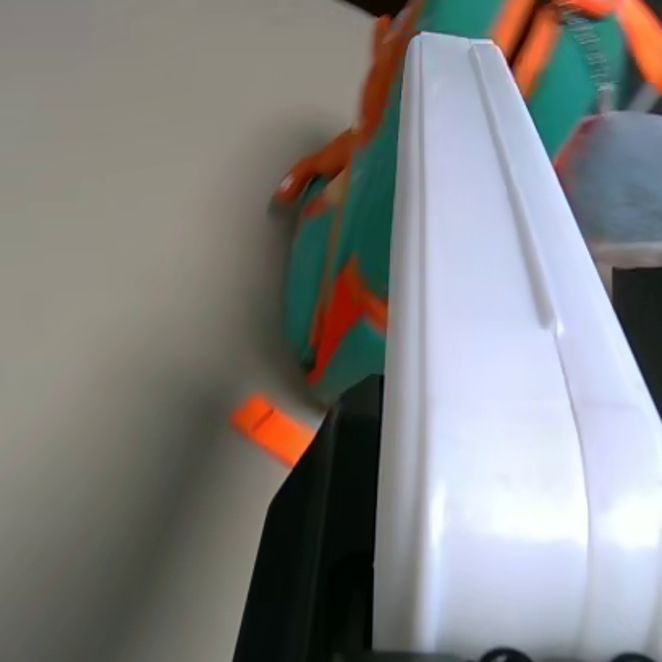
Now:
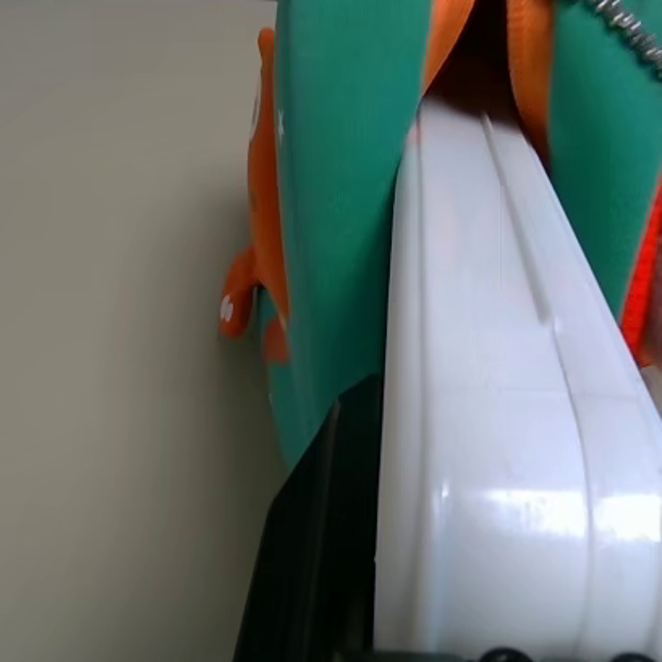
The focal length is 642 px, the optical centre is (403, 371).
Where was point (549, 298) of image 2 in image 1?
moved
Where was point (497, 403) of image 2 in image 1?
moved
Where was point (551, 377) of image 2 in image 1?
moved
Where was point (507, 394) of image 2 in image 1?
moved
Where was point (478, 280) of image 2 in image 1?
moved
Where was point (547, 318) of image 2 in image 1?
moved
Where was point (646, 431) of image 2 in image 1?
on the gripper
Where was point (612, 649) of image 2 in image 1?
on the gripper
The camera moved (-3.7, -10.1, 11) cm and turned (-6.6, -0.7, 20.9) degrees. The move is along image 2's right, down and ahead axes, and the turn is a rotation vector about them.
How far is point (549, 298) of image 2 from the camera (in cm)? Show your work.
In image 1: it moved, so can't triangulate
Depth ≈ 9.2 cm
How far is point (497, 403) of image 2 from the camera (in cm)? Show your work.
In image 1: it moved, so can't triangulate
Depth ≈ 7.6 cm
